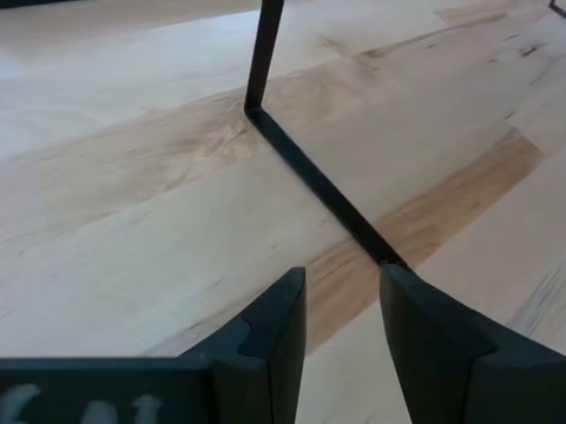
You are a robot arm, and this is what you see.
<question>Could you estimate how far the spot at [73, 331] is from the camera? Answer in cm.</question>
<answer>Somewhere near 12.5 centimeters.</answer>
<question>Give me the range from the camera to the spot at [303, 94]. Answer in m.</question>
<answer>It's 0.216 meters away.</answer>
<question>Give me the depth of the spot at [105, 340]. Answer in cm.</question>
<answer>The camera is 12.6 centimeters from the spot at [105, 340].</answer>
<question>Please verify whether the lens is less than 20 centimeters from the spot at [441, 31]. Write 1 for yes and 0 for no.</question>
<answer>0</answer>
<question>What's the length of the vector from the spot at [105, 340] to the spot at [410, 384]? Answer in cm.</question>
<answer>9.6 centimeters or so.</answer>
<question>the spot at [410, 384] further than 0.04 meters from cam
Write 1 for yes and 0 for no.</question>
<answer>1</answer>
